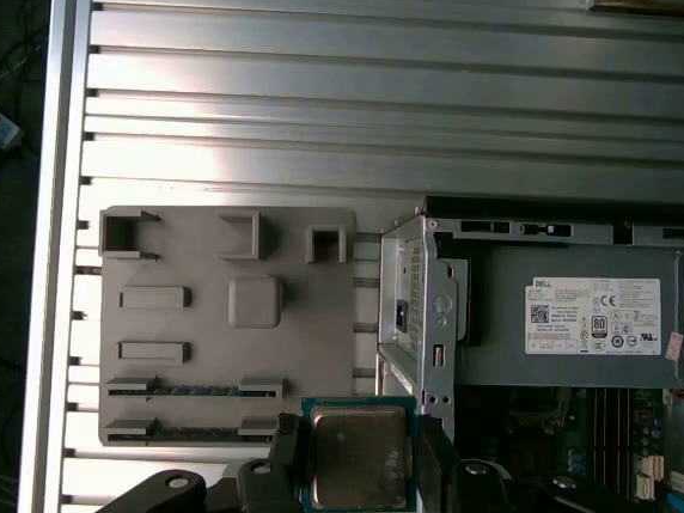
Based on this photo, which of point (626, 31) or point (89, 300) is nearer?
point (89, 300)

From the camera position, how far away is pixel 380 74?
428 millimetres

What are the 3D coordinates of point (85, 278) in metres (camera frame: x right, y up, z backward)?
(-0.226, -0.019, -0.408)

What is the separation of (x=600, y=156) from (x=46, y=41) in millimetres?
1394

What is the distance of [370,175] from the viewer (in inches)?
16.74

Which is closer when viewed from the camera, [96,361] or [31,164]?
[96,361]

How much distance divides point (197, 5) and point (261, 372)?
33.5 centimetres

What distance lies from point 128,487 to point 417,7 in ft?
1.65

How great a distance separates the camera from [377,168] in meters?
0.43

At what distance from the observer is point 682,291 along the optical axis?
0.886ft

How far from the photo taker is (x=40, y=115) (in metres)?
1.23

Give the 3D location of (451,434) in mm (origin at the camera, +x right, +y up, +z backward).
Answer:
(56, -91, -244)

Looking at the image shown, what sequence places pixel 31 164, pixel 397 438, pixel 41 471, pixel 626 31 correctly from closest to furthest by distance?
pixel 397 438, pixel 41 471, pixel 626 31, pixel 31 164

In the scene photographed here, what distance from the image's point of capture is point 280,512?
91 millimetres

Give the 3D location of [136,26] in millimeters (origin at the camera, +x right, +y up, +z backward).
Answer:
(-186, 209, -418)

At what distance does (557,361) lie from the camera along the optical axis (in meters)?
0.27

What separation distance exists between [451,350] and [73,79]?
39.9 cm

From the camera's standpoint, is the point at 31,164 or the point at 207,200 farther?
the point at 31,164

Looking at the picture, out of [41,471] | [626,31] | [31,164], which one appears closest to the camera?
[41,471]

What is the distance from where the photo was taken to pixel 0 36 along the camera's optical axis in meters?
1.22

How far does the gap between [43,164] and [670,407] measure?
0.60 meters

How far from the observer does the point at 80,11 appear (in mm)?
415

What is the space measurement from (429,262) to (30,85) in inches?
54.85
